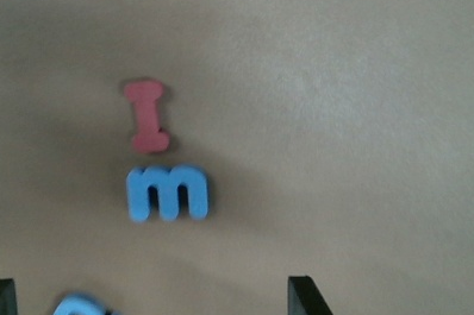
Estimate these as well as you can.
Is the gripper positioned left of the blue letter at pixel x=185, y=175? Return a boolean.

True

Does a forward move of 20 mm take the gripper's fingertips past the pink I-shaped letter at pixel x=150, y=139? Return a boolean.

False

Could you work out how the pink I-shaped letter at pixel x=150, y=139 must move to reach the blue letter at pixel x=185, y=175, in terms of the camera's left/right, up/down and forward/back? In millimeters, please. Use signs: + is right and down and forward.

+15, +16, -2

